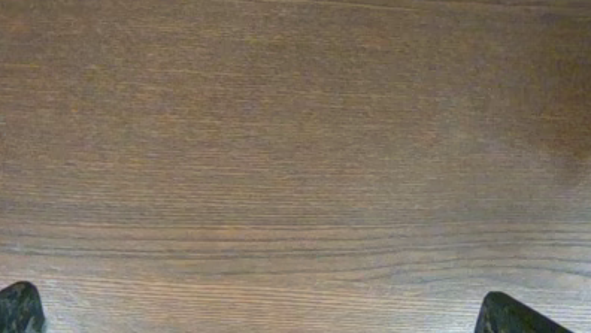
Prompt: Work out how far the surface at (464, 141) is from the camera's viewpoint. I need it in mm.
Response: The camera is 306 millimetres from the surface at (464, 141).

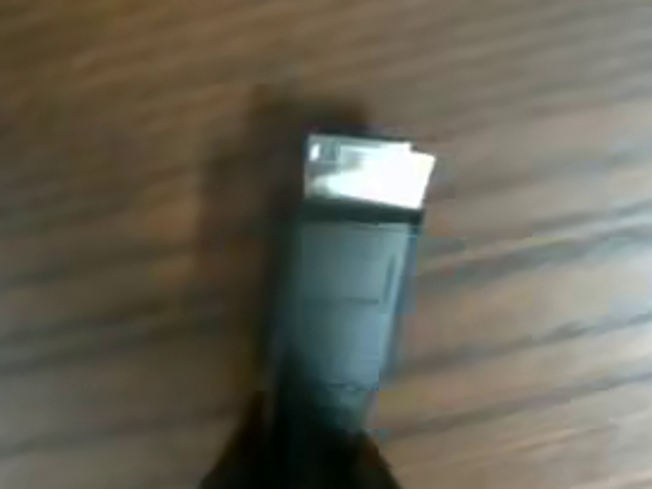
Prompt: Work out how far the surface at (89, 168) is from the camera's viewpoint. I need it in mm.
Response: The camera is 80 millimetres from the surface at (89, 168).

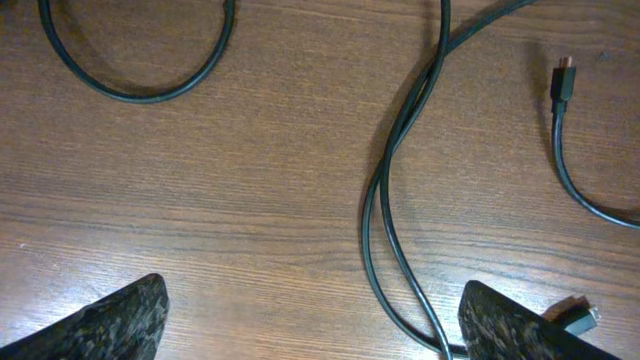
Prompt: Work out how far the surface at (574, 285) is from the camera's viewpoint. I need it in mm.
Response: The camera is 228 millimetres from the surface at (574, 285).

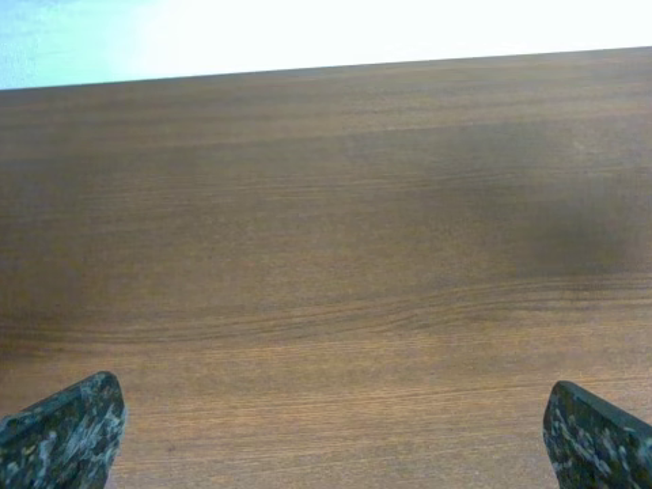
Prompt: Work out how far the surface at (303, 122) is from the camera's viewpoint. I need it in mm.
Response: The camera is 587 millimetres from the surface at (303, 122).

